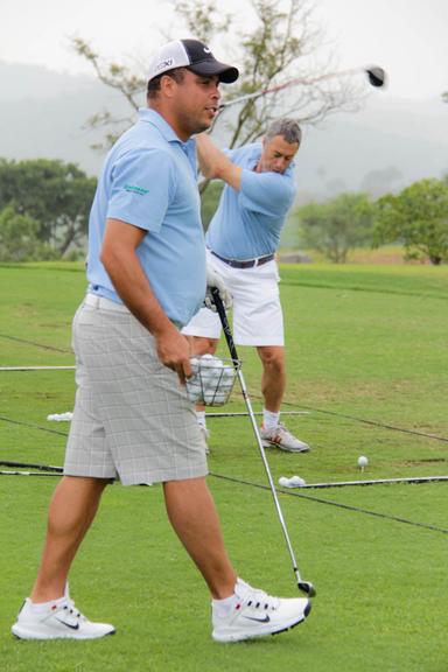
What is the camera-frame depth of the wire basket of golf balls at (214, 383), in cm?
657.3
